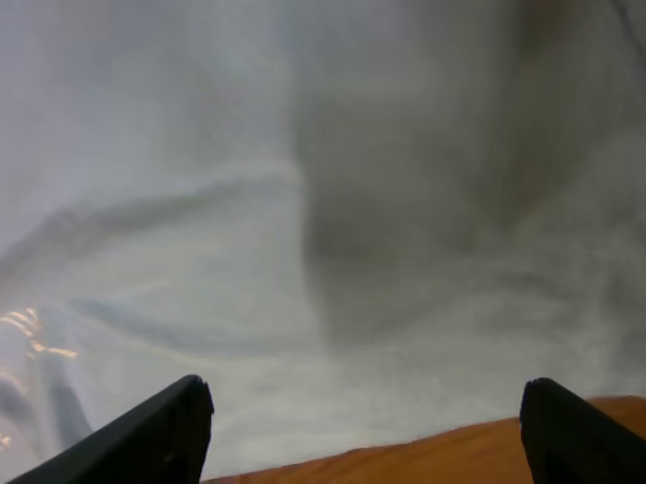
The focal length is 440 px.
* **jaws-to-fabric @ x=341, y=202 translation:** left: 0.7 cm, up: 2.9 cm, forward: 4.7 cm
